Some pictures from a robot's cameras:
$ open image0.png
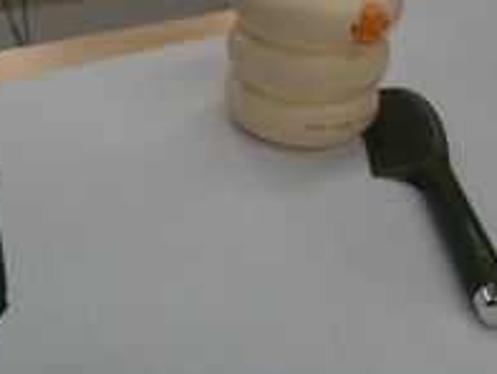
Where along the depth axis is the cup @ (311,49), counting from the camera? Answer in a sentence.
In camera coordinates, the cup @ (311,49) has a depth of 12.0 in.
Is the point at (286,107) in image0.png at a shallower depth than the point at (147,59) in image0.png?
yes
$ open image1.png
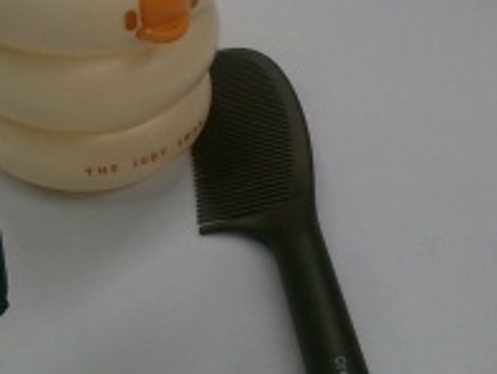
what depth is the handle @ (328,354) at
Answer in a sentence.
Looking through the camera, the handle @ (328,354) is about 6.6 in away.
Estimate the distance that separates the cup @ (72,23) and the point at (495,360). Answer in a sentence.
From the cup @ (72,23) to the point at (495,360) it is 6.9 in.
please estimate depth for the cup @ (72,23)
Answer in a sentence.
From the viewpoint of this photo, the cup @ (72,23) is 5.9 in away.
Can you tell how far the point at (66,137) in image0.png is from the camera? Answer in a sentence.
The depth of the point at (66,137) in image0.png is 13.3 in.
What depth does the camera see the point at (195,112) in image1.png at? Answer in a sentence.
The z-distance from the camera to the point at (195,112) in image1.png is 8.3 in.
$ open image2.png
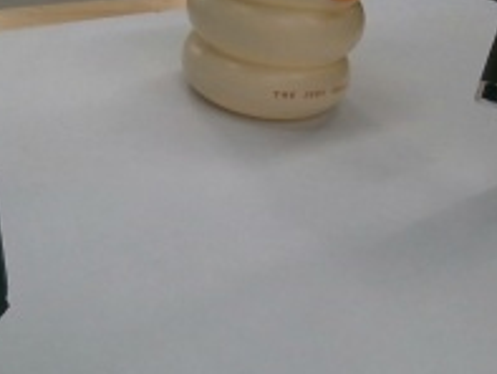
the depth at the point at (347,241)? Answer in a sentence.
The estimated depth of the point at (347,241) from the camera is 9.2 in.
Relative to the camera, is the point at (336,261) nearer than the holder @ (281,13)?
yes
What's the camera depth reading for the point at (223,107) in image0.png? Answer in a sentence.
The z-distance from the camera to the point at (223,107) in image0.png is 15.0 in.
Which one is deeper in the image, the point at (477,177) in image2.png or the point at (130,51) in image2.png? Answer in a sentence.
Of the point at (130,51) in image2.png and the point at (477,177) in image2.png, the one sitting further away is the point at (130,51) in image2.png.
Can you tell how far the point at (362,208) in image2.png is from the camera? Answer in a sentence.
The distance between the lens and the point at (362,208) in image2.png is 10.0 in.
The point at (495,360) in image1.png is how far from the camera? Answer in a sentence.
The distance between the lens and the point at (495,360) in image1.png is 7.6 in.
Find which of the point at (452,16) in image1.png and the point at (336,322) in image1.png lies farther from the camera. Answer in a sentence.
Between the point at (336,322) in image1.png and the point at (452,16) in image1.png, the one that lies farther from the camera is the point at (452,16) in image1.png.
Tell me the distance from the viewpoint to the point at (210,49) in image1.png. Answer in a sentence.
Looking through the camera, the point at (210,49) in image1.png is about 7.7 in away.
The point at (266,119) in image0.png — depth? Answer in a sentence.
The point at (266,119) in image0.png has a depth from the camera of 13.2 in.
